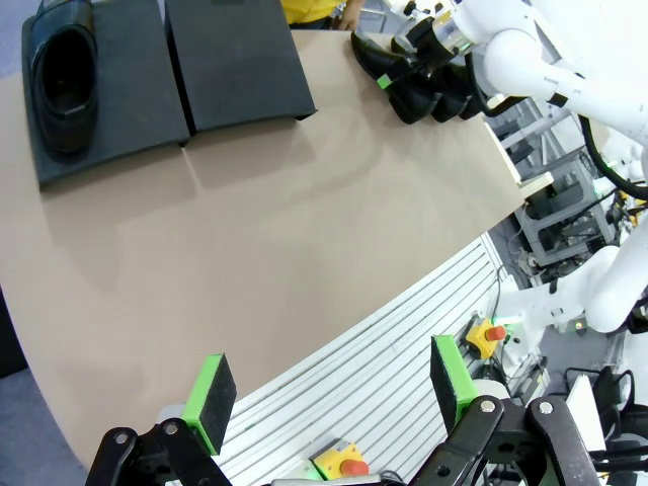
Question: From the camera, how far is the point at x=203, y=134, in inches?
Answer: 19.1 inches

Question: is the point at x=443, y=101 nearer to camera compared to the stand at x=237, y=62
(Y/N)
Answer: N

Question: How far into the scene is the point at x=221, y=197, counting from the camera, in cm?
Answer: 52.2 centimetres

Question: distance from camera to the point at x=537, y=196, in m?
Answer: 2.498 metres

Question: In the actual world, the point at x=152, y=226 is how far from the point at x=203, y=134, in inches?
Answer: 5.8 inches

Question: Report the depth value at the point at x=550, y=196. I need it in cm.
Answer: 246.5 centimetres

